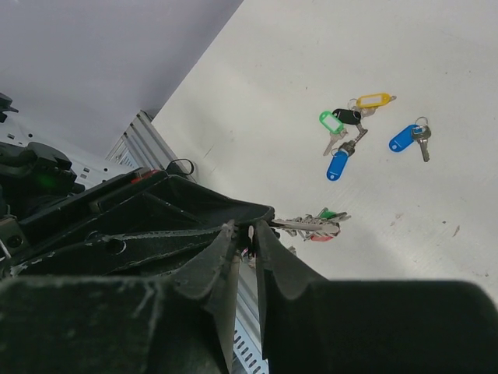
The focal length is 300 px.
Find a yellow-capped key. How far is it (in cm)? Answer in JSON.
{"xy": [374, 100], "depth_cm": 46.2}
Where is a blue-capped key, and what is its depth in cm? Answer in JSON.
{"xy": [403, 139], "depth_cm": 42.7}
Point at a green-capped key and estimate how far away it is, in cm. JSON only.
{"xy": [329, 120], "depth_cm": 49.2}
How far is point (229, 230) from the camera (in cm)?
12.4
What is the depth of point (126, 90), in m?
0.717
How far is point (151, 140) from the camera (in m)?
0.719
